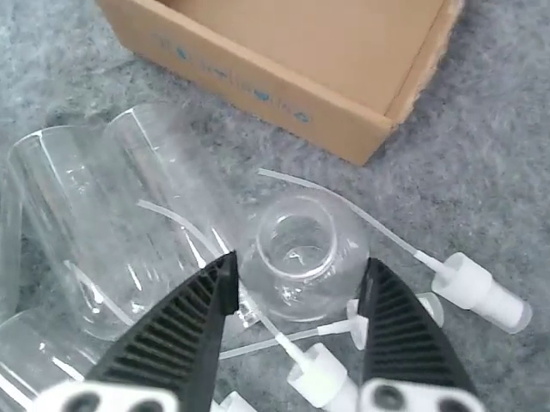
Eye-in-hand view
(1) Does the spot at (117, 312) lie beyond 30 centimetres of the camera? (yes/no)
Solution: no
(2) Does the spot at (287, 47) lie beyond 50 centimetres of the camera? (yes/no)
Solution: no
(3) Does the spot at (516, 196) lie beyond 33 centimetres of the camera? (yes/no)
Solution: no
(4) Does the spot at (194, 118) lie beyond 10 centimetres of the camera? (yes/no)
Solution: yes
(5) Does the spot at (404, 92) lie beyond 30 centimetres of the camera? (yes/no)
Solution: no
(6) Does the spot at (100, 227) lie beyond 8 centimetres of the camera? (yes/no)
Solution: yes
